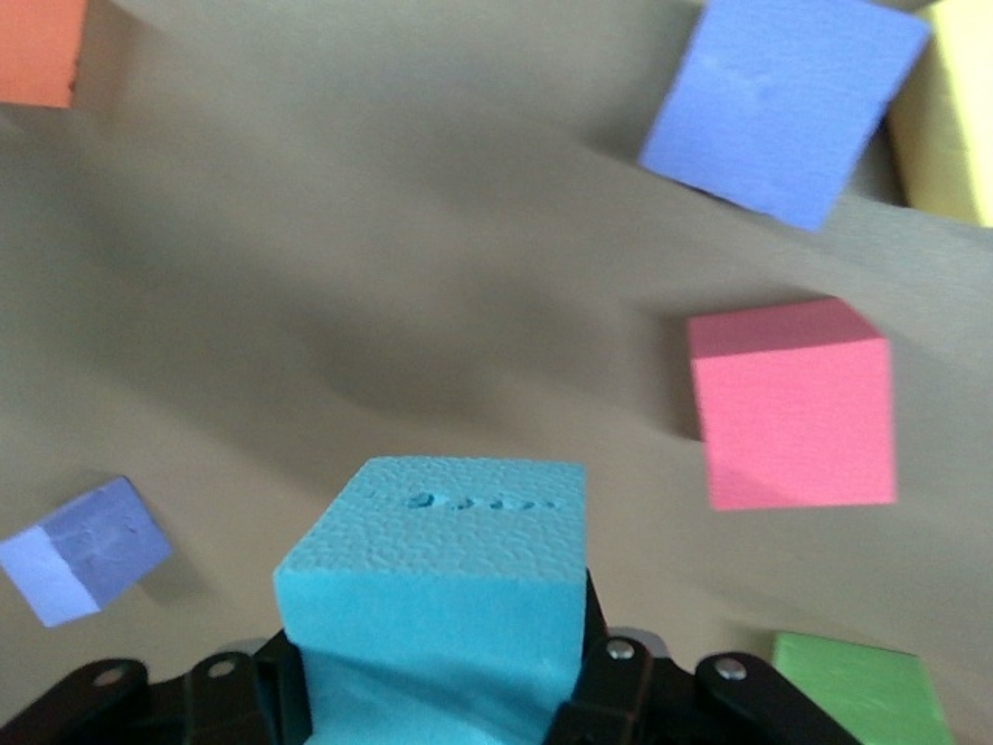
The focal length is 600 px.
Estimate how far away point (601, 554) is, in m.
0.310
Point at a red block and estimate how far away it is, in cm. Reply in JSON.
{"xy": [792, 404], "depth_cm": 20.6}
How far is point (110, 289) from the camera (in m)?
0.346
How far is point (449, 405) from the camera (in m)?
0.307
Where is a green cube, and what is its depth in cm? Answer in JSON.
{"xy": [861, 689], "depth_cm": 26.1}
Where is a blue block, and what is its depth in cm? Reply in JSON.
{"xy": [436, 582], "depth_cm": 10.9}
